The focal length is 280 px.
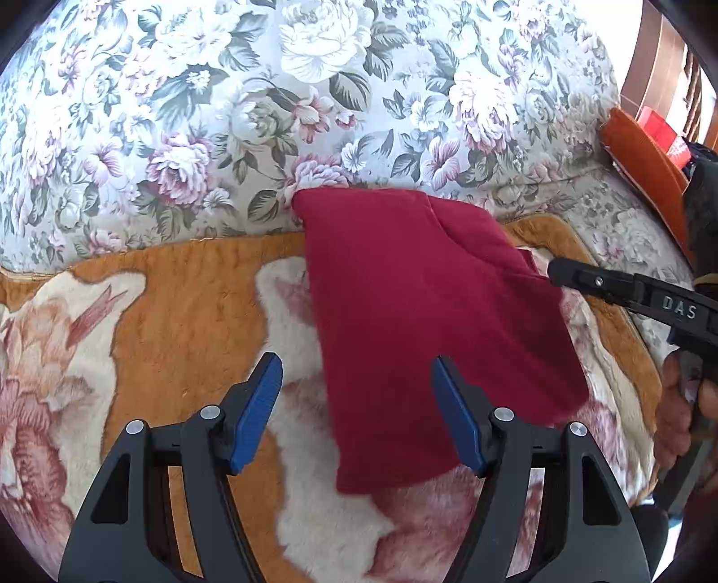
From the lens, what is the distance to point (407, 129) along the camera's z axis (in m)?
0.269

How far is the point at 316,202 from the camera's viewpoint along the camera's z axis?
24.6cm

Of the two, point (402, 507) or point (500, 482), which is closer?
point (500, 482)

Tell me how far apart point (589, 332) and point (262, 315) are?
369 mm

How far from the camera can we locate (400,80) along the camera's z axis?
0.797 feet

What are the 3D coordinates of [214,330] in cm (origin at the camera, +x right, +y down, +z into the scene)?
(-11.8, 3.1, 20.9)

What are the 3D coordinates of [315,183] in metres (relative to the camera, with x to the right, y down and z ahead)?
(-0.043, -0.119, 0.279)

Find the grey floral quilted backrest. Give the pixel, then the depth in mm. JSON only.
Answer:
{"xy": [251, 103], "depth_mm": 216}

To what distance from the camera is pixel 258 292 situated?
243 mm

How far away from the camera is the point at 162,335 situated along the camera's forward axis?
19.6cm

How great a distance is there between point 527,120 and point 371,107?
0.245 meters

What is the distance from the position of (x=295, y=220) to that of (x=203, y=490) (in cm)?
28.9

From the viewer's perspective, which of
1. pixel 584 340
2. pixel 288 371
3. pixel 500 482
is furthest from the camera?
pixel 584 340

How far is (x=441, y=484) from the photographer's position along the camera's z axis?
0.491 feet

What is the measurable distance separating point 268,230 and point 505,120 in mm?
351

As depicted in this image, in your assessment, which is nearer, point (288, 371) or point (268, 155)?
point (288, 371)

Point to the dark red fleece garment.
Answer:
(418,314)

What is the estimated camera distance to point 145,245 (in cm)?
25.9

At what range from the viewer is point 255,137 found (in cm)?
23.3
